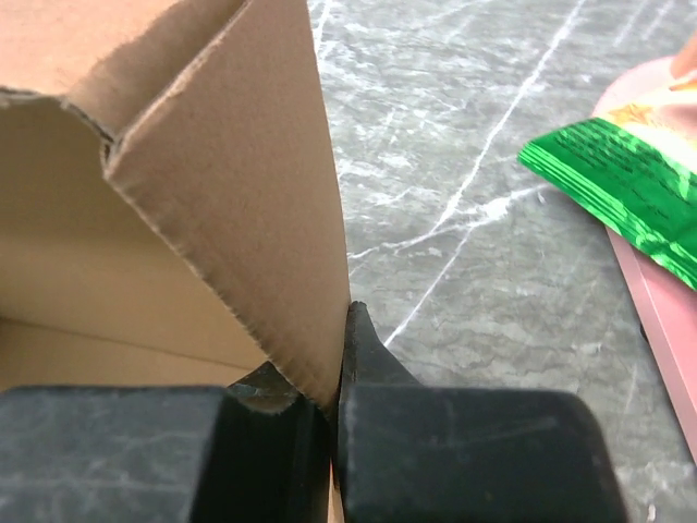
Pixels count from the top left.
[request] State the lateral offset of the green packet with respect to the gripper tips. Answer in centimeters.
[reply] right by 14.2
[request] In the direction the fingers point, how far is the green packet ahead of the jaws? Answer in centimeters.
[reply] 9.6
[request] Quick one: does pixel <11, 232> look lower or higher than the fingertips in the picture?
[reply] higher
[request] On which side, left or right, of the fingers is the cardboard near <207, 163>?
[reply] left
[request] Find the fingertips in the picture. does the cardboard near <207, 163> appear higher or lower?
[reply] higher
